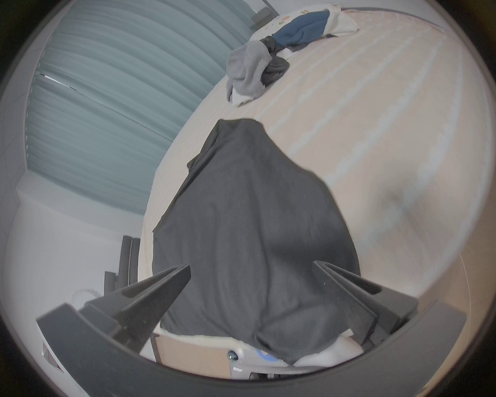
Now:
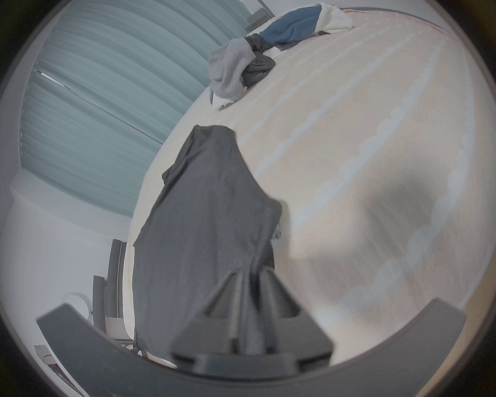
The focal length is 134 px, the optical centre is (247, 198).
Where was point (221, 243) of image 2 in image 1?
[264, 209]
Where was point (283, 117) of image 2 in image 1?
[304, 112]
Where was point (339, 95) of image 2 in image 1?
[348, 96]
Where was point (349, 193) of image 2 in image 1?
[359, 164]
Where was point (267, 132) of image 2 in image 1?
[293, 124]
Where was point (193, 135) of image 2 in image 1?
[217, 128]
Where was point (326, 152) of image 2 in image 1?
[341, 138]
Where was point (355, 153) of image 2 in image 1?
[362, 138]
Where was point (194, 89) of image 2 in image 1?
[202, 86]
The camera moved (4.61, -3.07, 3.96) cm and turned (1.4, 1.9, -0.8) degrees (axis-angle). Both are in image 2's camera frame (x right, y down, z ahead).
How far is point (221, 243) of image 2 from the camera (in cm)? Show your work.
Same point in image 1: (264, 209)
Lens distortion: small
With the camera's turn undone = (264, 209) rotated by (-1.4, -1.9, 0.8) degrees = (259, 212)
Parallax in x = 259 - 221 = 38 px
Pixels from centre = 259 - 247 = 12 px
Depth = (focal length * move right - pixels from centre * move ahead) / parallax = (134 * 4.61 - 12 * 3.96) / 38 = (617.74 - 47.52) / 38 = 570.22 / 38 = 15.0 cm
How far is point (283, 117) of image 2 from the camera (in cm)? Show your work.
Same point in image 1: (304, 112)
Lens distortion: too large to triangulate
Depth by eye: about 16.7 cm
